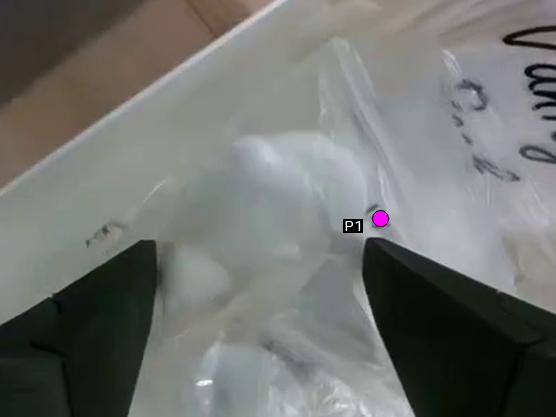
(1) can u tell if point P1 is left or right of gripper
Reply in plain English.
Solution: Point P1 is positioned to the gripper's right.
